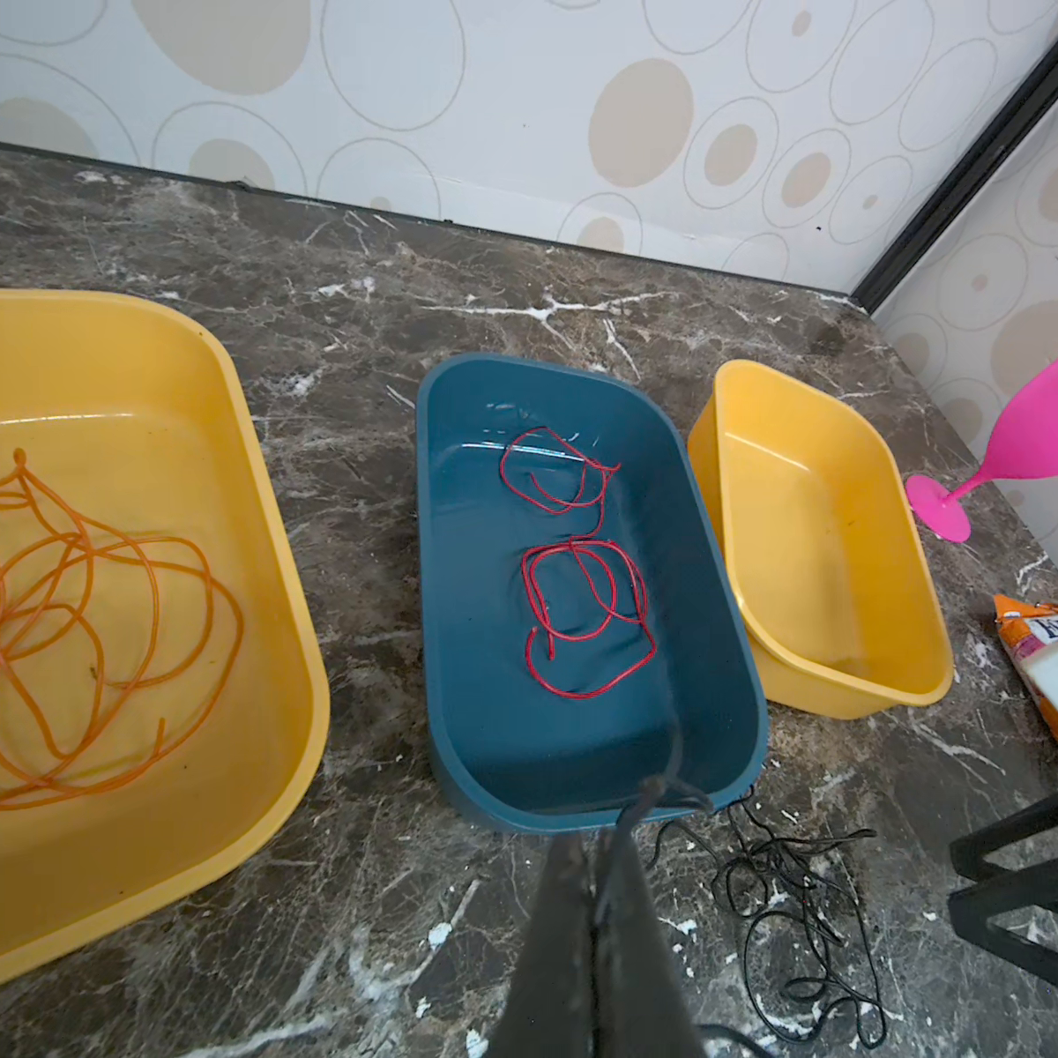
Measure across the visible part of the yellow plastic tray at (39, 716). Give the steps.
Actual size ≈ 24.2 cm
Endpoints: (39, 292), (39, 963)
Size in the image = 963 - 292 = 671 px
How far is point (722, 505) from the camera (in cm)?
35.5
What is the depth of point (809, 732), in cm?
37.6
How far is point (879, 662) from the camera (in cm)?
40.6
